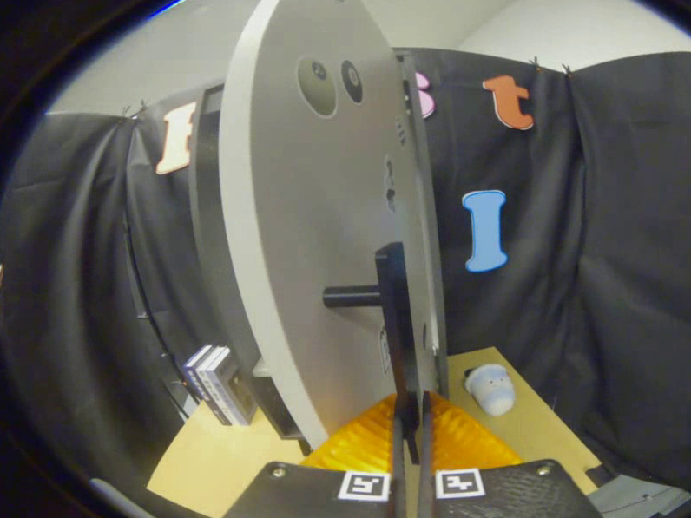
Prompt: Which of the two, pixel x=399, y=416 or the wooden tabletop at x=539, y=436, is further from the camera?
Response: the wooden tabletop at x=539, y=436

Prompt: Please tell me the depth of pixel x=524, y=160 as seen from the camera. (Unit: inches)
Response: roughly 35.3 inches

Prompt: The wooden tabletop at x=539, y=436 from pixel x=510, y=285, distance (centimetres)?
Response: roughly 70.4 centimetres

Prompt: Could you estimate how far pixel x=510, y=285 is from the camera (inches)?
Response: roughly 39.2 inches

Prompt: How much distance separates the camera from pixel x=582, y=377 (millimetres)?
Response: roughly 834 millimetres

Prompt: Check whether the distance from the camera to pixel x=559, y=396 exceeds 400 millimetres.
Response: yes

